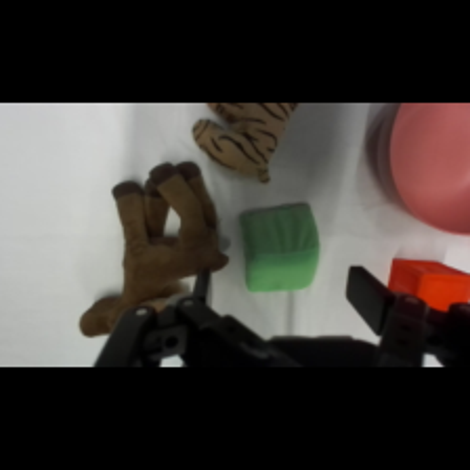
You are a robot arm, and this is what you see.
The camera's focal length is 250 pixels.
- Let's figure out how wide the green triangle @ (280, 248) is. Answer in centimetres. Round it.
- ~8 centimetres
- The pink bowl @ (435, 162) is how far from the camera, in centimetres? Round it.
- ~29 centimetres
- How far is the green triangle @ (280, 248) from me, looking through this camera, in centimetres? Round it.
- ~28 centimetres
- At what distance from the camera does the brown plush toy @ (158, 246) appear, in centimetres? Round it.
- ~27 centimetres
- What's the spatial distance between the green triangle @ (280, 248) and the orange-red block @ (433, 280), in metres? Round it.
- ~0.17 metres
